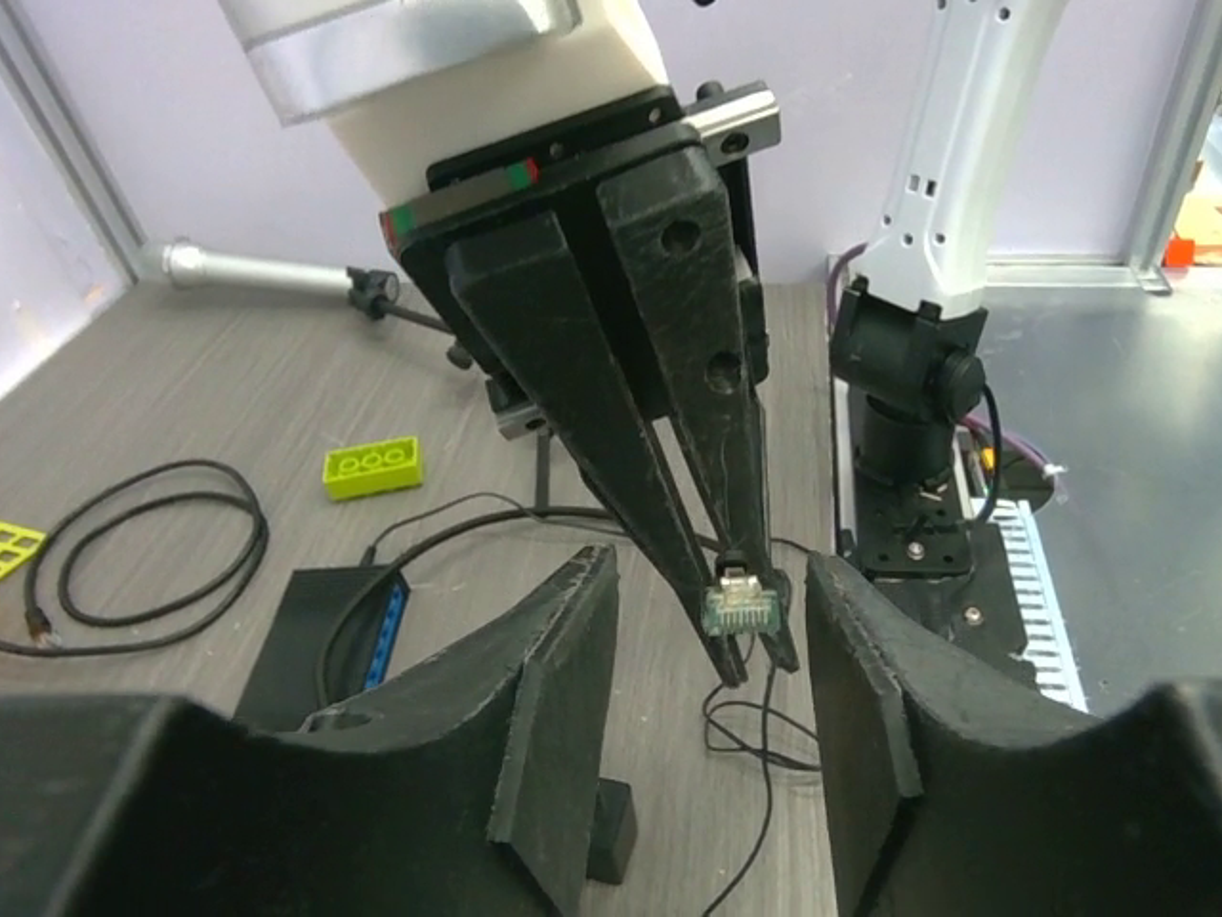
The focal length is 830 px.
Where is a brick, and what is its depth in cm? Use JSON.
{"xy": [373, 465], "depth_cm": 58.4}
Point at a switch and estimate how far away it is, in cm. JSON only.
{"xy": [304, 650], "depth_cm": 46.4}
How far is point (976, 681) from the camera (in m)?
0.084
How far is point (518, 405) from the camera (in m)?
0.225
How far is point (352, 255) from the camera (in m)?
0.847
